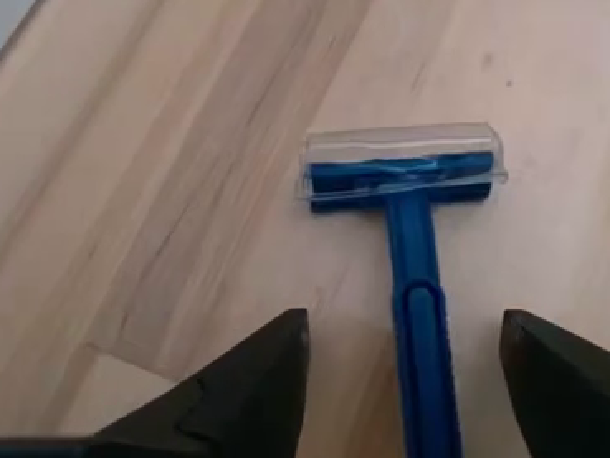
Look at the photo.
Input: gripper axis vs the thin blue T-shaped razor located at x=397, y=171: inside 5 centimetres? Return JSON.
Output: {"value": true}
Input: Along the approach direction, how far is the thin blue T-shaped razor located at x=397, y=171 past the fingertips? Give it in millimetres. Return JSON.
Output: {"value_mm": 15}
